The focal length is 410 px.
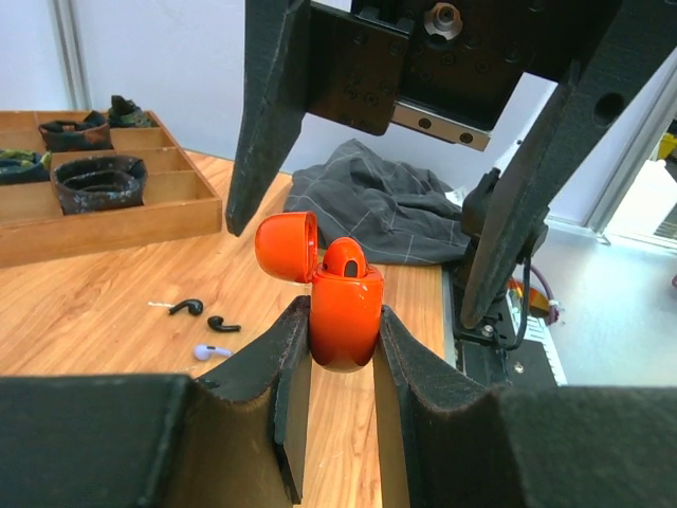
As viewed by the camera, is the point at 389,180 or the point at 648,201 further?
the point at 648,201

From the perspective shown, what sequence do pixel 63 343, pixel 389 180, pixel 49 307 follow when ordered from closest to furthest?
1. pixel 63 343
2. pixel 49 307
3. pixel 389 180

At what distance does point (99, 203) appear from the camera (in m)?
0.443

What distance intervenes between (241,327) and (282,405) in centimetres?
34.1

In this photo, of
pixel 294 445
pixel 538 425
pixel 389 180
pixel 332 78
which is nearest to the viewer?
pixel 538 425

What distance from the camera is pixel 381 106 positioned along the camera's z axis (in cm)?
17.8

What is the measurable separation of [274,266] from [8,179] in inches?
19.84

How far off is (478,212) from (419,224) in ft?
0.491

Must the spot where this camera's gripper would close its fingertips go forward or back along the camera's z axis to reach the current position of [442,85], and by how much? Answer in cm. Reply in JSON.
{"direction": "forward", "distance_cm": 1.9}

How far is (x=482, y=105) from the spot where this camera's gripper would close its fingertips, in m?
0.102

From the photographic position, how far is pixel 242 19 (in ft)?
2.284

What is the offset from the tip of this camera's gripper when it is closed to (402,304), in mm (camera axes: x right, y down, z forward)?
(68, 36, 338)

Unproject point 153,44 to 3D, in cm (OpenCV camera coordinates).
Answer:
(-34.7, -38.6, 74.2)

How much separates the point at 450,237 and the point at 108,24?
71.2cm

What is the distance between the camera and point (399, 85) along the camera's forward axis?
0.169 metres

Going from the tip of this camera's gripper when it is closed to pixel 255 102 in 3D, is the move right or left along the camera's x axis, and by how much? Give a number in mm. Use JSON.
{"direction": "left", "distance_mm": 30}

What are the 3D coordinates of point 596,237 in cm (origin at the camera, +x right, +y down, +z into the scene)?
(45.4, -3.6, 74.0)

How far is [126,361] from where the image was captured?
35.5 centimetres

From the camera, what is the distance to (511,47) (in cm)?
14.7

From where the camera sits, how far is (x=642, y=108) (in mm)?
655

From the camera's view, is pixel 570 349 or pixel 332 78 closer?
pixel 332 78

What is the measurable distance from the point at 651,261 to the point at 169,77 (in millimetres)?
921

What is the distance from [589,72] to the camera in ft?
0.399

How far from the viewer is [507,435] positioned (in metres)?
0.031

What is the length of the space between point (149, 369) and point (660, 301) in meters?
0.673

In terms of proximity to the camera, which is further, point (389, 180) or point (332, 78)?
point (389, 180)

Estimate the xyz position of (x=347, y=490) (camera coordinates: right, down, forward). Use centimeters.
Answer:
(0.2, 16.9, 29.8)
